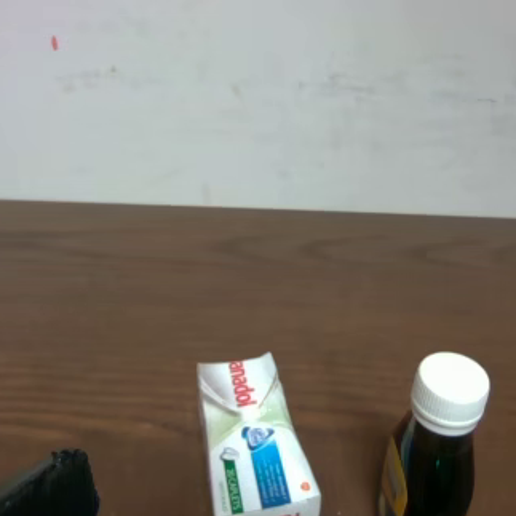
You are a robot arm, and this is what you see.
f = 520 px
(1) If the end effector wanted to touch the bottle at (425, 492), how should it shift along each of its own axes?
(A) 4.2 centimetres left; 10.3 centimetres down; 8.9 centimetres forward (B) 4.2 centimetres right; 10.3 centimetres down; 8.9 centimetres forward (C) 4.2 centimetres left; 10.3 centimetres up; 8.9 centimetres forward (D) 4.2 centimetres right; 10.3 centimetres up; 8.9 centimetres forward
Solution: (B)
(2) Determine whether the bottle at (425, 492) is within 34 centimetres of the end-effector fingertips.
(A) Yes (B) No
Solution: (A)
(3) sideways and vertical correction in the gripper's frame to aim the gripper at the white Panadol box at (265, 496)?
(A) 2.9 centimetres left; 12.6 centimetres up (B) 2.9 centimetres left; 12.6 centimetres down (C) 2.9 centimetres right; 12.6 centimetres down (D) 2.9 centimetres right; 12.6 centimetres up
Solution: (B)
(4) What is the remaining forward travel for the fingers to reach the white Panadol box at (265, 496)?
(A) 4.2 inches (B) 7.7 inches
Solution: (A)
